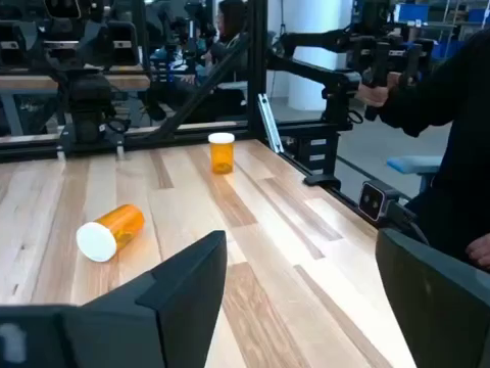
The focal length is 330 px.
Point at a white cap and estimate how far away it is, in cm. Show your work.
Position in the image: (96, 241)
Edge pixels: (81, 227), (112, 257)
Span in the image = √((112 - 81)² + (257 - 227)²) = 43 px
Real span ≈ 4.6 cm
Depth = focal length · real span / span in the image = 330 · 4.6 / 43 = 35.3 cm
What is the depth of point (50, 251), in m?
0.383
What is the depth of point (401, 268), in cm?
8.9
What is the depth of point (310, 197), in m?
0.537
